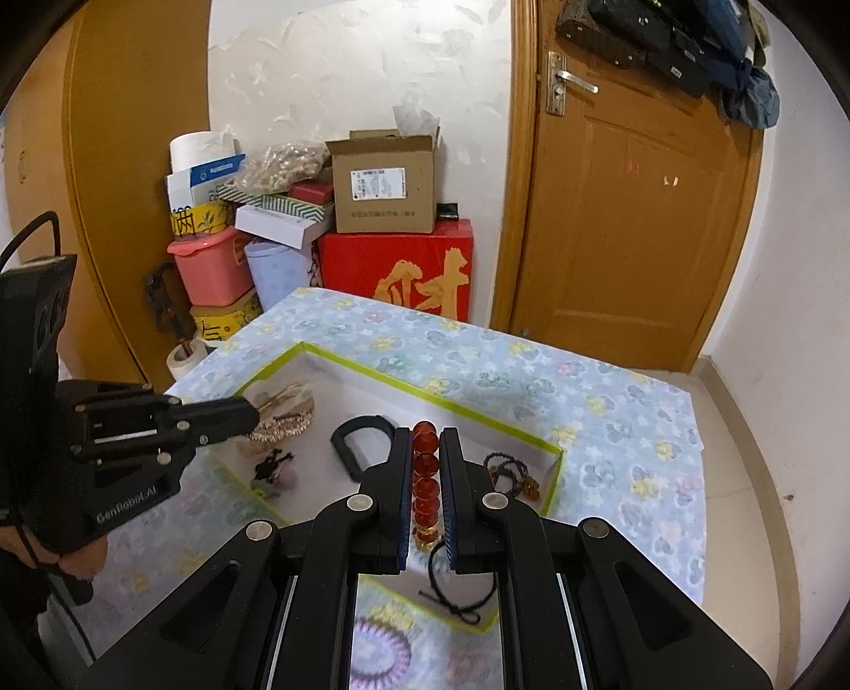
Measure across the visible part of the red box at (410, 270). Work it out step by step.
Real span ≈ 39.1 cm
Endpoints: (321, 270), (471, 270)
Apparent span = 471 - 321 = 150 px
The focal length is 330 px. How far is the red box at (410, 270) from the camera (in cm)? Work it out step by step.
Depth = focal length × real span / apparent span = 330 × 39.1 / 150 = 86.0 cm
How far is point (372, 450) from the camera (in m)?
0.267
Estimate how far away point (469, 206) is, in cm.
84.6
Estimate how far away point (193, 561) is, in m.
0.170
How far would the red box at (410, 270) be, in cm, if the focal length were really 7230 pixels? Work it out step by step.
Depth = focal length × real span / apparent span = 7230 × 39.1 / 150 = 1884.6 cm
